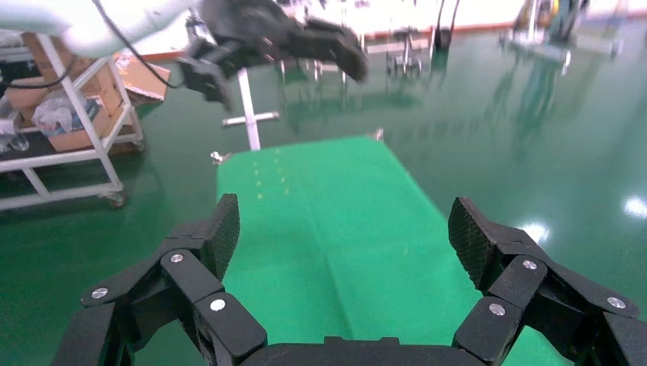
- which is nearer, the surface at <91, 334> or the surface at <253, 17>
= surface at <91, 334>
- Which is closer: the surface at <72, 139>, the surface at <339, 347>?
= surface at <339, 347>
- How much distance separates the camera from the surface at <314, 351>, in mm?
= 70
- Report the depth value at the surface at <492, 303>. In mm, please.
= 85
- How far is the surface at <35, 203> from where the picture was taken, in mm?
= 1681
